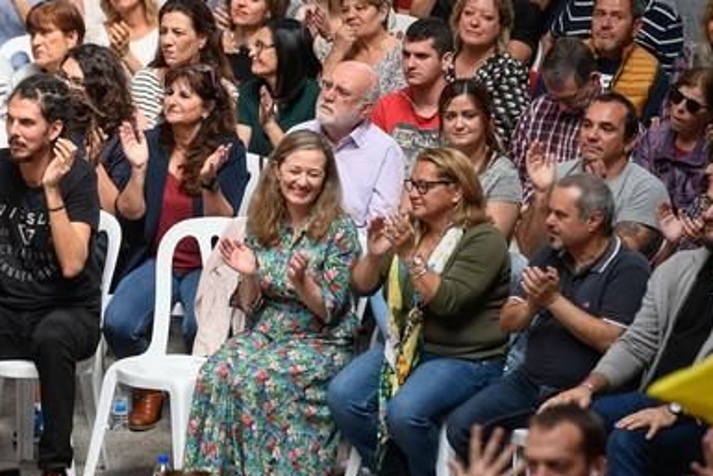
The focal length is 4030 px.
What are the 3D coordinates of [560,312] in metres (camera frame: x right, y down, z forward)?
(0.67, 0.24, 13.23)

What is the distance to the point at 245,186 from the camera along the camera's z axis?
15951 millimetres

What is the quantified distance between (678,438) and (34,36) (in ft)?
18.6

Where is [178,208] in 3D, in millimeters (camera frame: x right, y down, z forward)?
(-695, -116, 15745)

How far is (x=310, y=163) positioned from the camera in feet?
46.2

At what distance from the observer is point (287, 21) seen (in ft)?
57.4

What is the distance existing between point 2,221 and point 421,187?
1.64 m

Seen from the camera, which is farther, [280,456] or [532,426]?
[280,456]

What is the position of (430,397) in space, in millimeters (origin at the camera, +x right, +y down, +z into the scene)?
(250, 537, 13613)

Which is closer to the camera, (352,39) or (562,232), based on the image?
(562,232)

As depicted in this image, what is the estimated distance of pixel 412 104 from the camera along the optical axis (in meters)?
16.4

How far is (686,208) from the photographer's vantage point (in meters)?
15.6

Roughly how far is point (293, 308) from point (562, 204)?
133 centimetres

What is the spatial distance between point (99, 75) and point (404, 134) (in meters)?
1.28

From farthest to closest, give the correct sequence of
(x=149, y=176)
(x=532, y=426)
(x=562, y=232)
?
(x=149, y=176)
(x=562, y=232)
(x=532, y=426)

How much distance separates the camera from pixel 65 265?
14255 mm

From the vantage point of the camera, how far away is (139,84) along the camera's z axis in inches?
672

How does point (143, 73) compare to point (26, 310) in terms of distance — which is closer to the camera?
point (26, 310)

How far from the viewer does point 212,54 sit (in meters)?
17.0

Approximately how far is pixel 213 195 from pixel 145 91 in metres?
1.46

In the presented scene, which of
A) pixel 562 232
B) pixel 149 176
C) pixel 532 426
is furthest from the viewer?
pixel 149 176

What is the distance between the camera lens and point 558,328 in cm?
1345

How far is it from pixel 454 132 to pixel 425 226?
1.18 m
